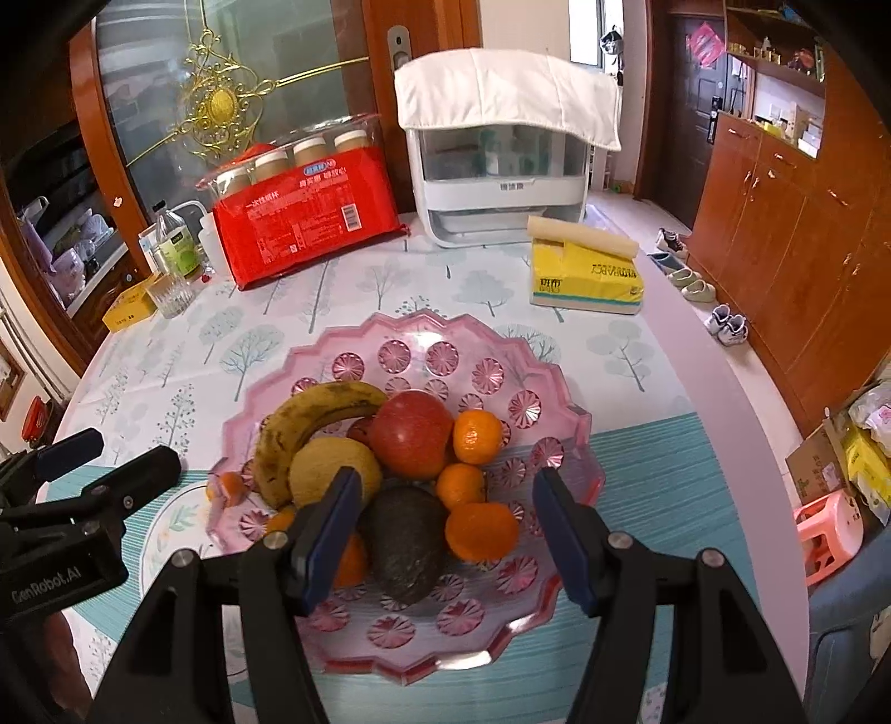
Question: The red package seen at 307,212 vs the orange seen at 474,436: which is smaller in real life?
Answer: orange

Question: In terms of the image's left and right, which way does the red package go to reach the orange seen at 474,436?
Answer: right

Question: To get to the pink fruit bowl seen at 462,627, does the orange seen at 474,436 need to travel up or down in the frame?
Answer: down

